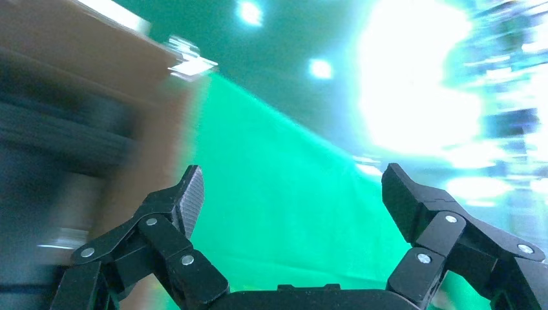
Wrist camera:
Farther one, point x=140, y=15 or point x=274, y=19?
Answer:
point x=274, y=19
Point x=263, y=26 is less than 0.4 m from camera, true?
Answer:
no
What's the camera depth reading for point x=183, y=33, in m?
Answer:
0.440 m
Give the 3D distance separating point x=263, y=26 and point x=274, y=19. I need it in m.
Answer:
0.034 m
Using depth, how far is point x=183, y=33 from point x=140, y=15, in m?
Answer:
0.063 m
